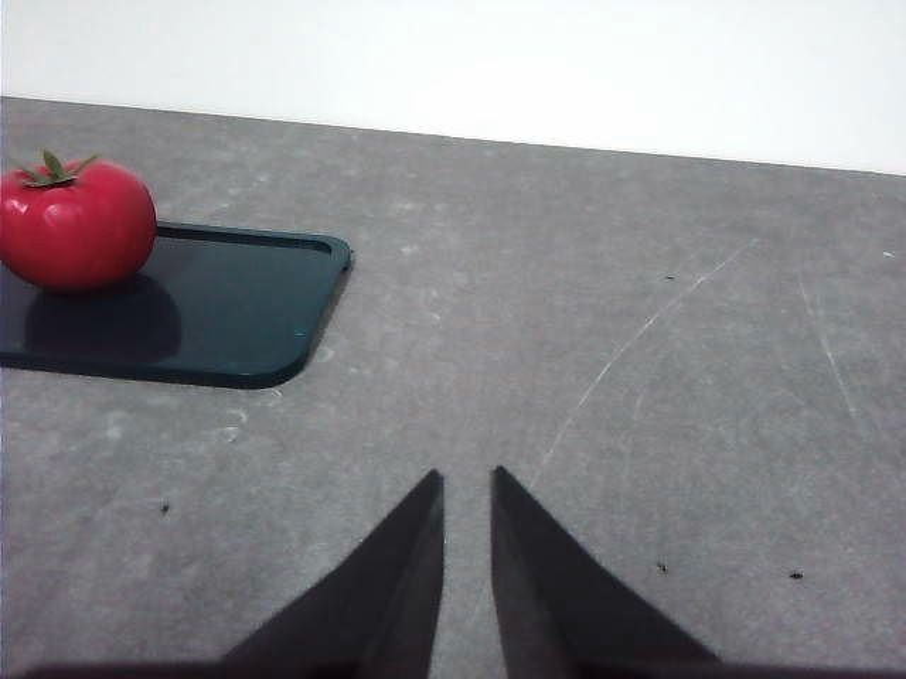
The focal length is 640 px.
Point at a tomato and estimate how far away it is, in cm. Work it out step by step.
Location: (78, 228)
Edge pixels: (78, 160), (78, 290)
Size in pixels = 290 - 160 = 130 px
Physical size ≈ 7.4 cm
Depth = focal length × physical size / size in pixels = 640 × 7.4 / 130 = 36.4 cm
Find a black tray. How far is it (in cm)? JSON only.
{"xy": [241, 318], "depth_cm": 36.0}
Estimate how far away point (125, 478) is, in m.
0.263
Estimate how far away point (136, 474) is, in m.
0.266
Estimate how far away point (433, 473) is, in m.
0.121
